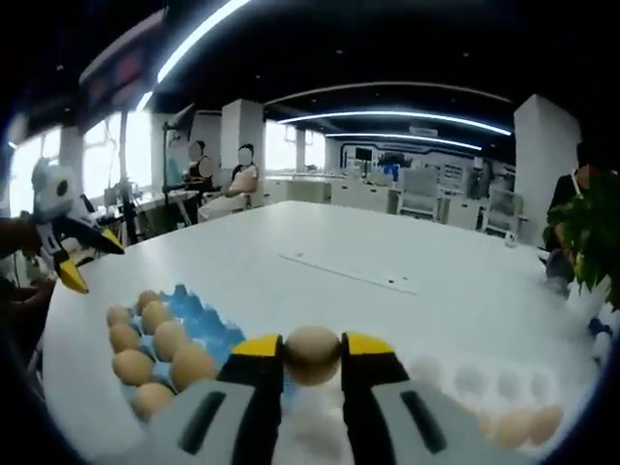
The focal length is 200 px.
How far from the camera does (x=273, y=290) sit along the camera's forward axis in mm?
213

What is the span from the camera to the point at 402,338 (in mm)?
171

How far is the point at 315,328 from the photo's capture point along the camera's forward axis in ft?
0.370

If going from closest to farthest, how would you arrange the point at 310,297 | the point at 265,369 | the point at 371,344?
the point at 265,369 → the point at 371,344 → the point at 310,297

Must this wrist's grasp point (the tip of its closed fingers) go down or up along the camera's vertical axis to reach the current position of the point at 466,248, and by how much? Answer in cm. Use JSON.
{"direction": "up", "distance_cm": 3.2}

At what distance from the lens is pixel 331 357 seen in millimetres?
99

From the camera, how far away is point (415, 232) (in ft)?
1.442

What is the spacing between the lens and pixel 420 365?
0.141m

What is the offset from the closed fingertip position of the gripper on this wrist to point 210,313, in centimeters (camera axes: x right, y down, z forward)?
(-9.4, 0.4, 1.4)

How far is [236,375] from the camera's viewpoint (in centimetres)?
6.1

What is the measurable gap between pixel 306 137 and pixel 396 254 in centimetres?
539.5

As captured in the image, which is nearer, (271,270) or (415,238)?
(271,270)

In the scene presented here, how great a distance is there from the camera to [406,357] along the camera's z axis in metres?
0.150

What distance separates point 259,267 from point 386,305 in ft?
0.519

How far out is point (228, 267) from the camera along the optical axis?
232mm

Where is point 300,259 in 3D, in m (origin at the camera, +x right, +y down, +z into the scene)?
(-0.017, 0.027, 0.274)

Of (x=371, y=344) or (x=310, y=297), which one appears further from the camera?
(x=310, y=297)

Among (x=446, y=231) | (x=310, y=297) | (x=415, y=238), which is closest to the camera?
(x=310, y=297)

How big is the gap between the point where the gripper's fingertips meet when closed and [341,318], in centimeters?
6.8

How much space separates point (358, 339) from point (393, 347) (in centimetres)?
9.4

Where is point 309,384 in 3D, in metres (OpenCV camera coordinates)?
(-0.002, 0.084, 0.096)

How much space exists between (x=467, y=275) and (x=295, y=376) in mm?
361

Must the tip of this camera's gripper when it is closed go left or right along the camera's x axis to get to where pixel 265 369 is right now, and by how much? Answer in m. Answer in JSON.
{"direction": "left", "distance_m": 0.030}

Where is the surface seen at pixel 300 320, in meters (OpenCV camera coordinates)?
(-0.012, 0.076, 0.181)

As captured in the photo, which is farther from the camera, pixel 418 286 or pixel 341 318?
pixel 418 286

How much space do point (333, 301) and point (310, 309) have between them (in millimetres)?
29

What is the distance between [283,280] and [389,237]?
252 millimetres
